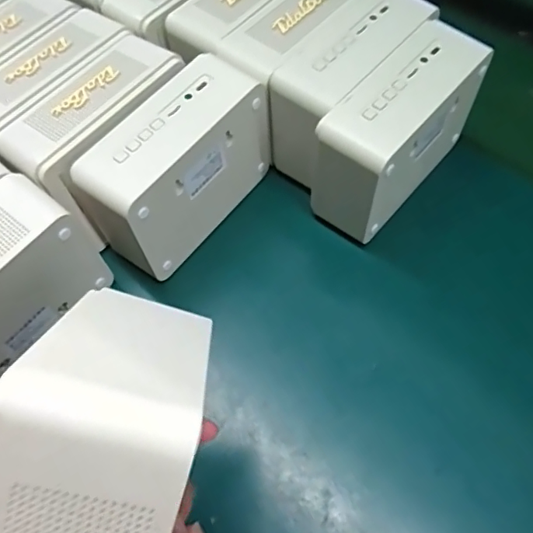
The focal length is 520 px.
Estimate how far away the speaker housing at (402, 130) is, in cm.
38.8
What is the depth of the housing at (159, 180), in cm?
38.2
